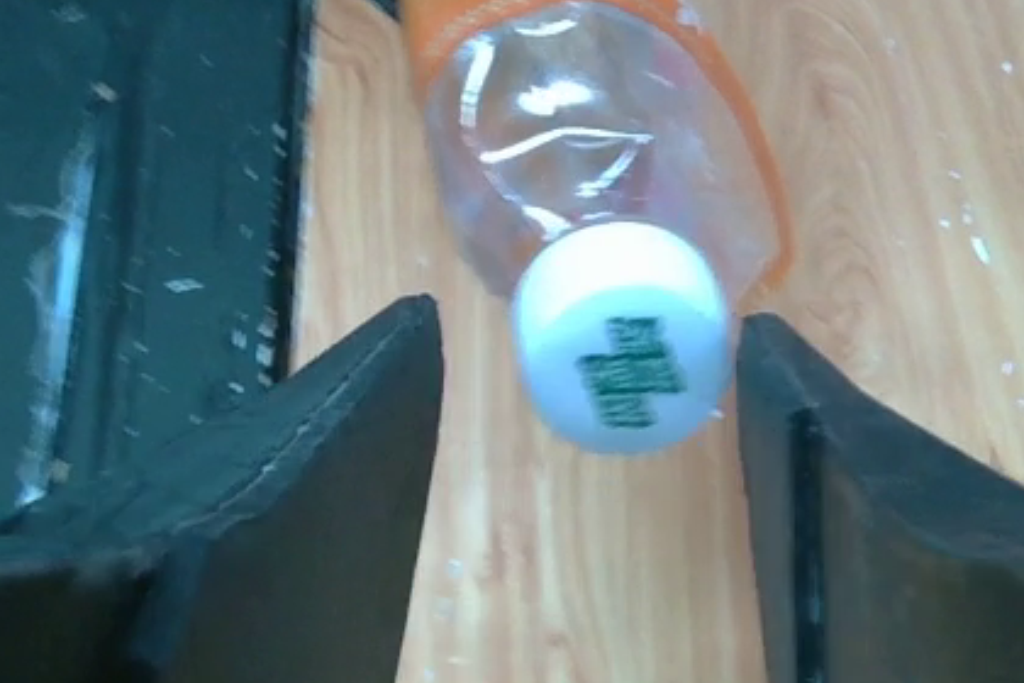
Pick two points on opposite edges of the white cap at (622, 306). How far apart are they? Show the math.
True size ≈ 3.2 cm
Edge pixels: (622, 223), (622, 452)
Size in pixels = 452 − 223 = 229 px
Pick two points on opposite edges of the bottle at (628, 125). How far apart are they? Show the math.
True size ≈ 5.6 cm
Edge pixels: (448, 209), (736, 76)
Size in pixels = √((736 − 448)² + (209 − 76)²) = 317 px
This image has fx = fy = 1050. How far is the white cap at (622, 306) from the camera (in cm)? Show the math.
Distance from the camera = focal length × true size / size in pixels = 1050 × 3.2 / 229 = 14.7 cm
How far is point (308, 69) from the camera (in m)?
0.36
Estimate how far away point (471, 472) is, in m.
0.30
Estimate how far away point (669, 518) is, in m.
0.29
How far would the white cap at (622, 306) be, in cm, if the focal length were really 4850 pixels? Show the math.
Distance from the camera = focal length × true size / size in pixels = 4850 × 3.2 / 229 = 67.8 cm
